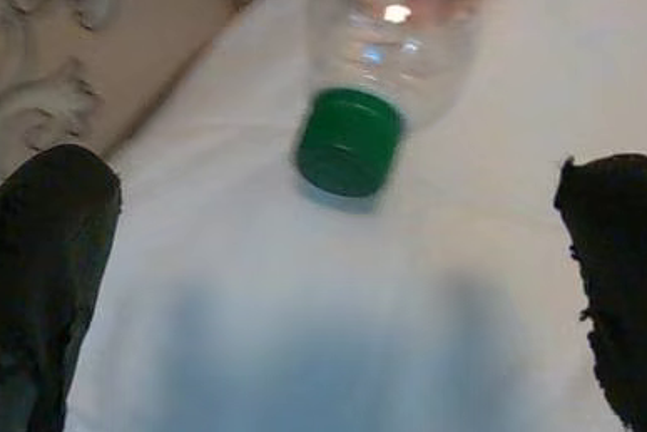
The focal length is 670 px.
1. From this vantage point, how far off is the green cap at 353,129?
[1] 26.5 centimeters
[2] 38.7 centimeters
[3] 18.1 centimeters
[3]
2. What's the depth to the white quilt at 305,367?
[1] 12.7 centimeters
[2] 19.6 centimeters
[2]
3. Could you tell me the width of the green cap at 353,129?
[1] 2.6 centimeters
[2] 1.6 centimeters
[1]
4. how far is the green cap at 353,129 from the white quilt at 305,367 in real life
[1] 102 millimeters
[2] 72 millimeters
[2]
